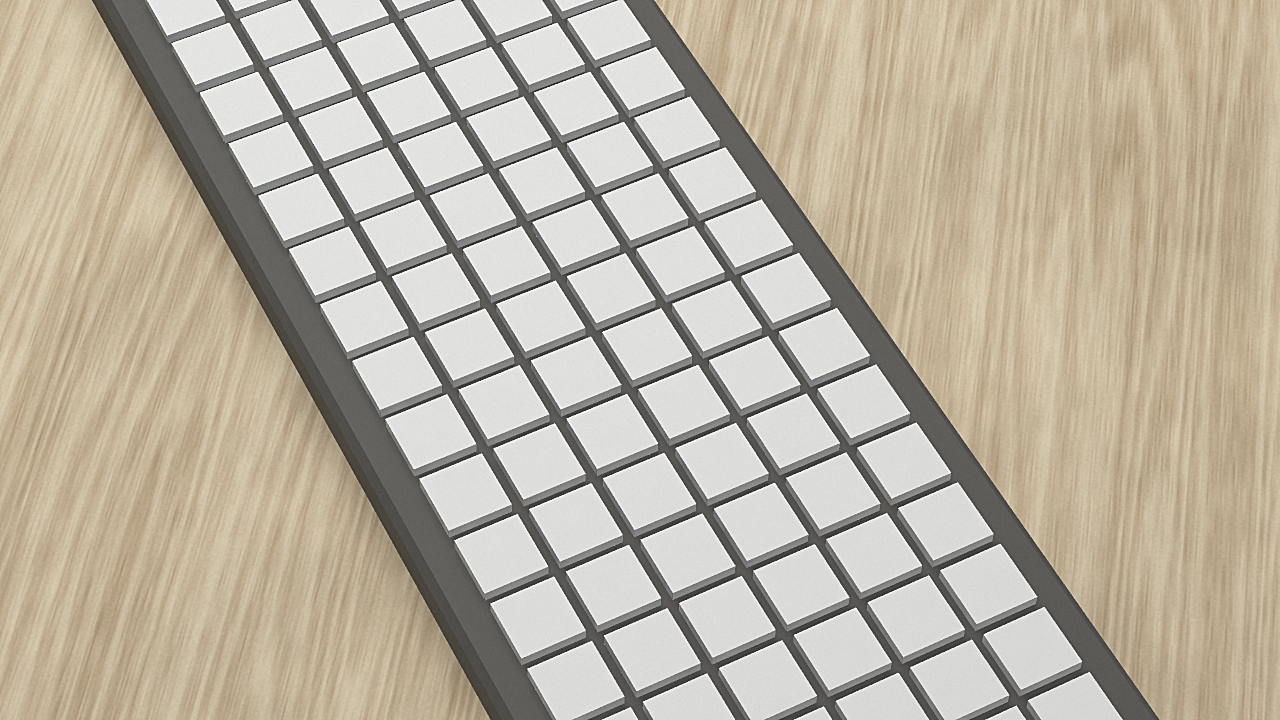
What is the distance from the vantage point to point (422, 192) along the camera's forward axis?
0.759m

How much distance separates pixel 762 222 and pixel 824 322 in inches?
1.34

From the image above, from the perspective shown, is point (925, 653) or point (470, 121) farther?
point (470, 121)

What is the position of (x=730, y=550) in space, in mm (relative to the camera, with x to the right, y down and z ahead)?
(21, 44, 697)

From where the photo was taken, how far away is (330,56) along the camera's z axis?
0.781 meters

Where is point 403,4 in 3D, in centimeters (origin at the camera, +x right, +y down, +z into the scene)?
(-6.2, -9.3, 79.3)

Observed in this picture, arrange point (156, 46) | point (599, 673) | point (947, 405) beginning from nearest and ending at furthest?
point (599, 673) → point (947, 405) → point (156, 46)

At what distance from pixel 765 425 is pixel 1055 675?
9.2cm

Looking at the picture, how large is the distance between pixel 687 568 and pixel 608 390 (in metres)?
0.053

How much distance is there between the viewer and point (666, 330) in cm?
73.0

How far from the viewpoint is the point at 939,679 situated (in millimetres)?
674

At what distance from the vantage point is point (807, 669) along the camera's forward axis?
0.678m

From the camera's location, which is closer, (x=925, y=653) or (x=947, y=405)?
(x=925, y=653)

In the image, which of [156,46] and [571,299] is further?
[156,46]

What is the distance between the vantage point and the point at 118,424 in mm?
733

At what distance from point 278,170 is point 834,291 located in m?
0.142

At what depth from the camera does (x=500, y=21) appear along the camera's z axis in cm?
79.0

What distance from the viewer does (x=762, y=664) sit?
67.5 centimetres

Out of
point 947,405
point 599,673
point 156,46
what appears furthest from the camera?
point 156,46

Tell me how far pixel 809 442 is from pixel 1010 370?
0.210 ft

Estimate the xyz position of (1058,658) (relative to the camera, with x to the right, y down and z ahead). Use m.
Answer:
(0.093, 0.066, 0.677)

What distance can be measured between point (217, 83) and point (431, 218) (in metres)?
0.071

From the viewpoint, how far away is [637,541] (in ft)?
2.290
